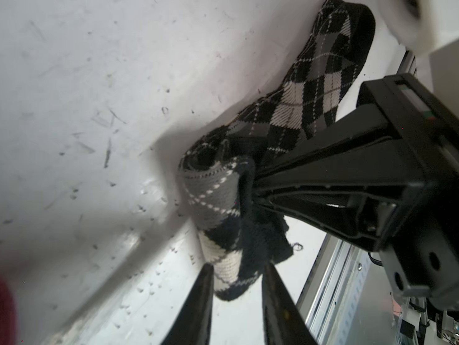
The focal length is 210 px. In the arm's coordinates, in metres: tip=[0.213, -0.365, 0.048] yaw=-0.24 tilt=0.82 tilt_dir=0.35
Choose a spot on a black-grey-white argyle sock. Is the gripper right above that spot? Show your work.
Black-grey-white argyle sock: at (305, 100)
Going straight down, the gripper lands at: (210, 257)
Offset right in the image ≈ 0.091 m
Offset up in the image ≈ 0.086 m
Image right, in the arm's axes = (cos(yaw), sin(yaw)) = (cos(-0.24), sin(-0.24)) = (0.971, -0.238)
Image up, in the arm's axes = (-sin(yaw), cos(yaw)) = (0.238, 0.971)
Move = offset right · image right + offset up · image up = 0.091 · (0.971, -0.238) + 0.086 · (0.238, 0.971) = (0.109, 0.062) m
New position = tip + move = (0.213, -0.365) + (0.109, 0.062) = (0.322, -0.303) m
Length of the move = √(0.109² + 0.062²) = 0.125 m
Lined up (within 0.02 m)? 0.125 ≥ 0.02, so no
